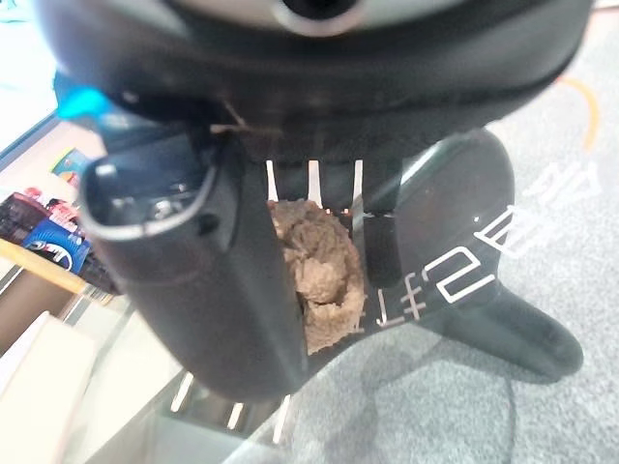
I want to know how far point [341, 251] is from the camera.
4.6 inches
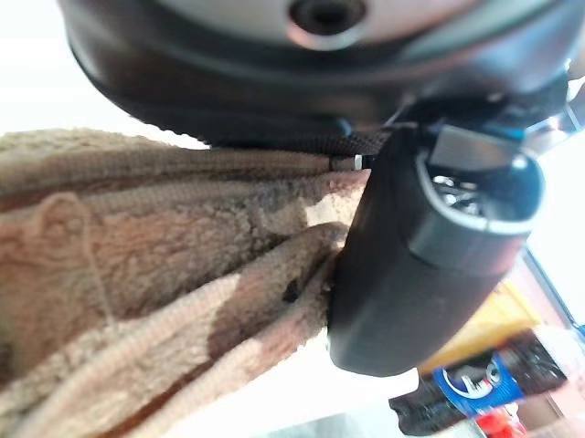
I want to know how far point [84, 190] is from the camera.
2.9 inches
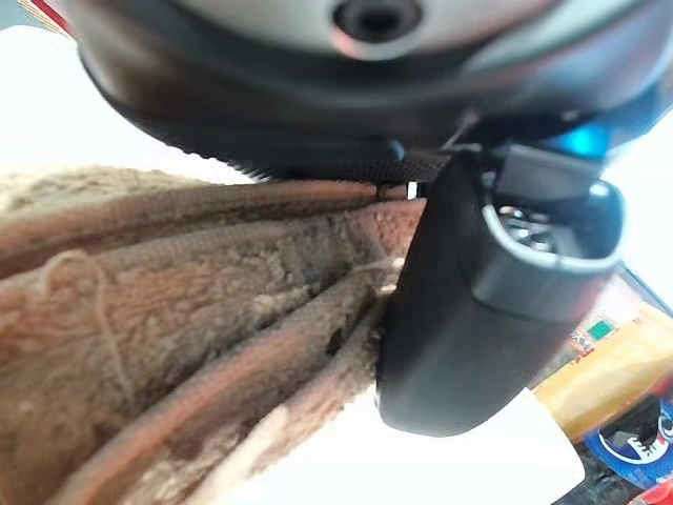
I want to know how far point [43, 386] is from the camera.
2.4 inches
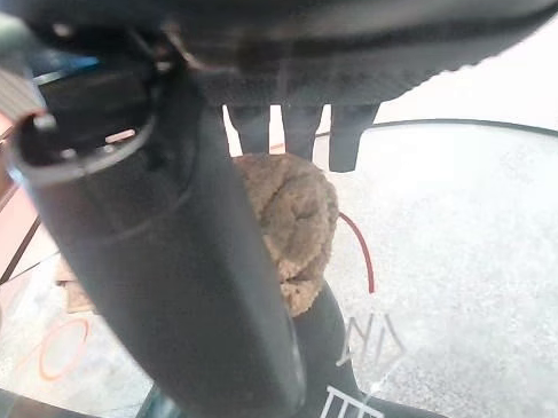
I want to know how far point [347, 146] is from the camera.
4.5 inches
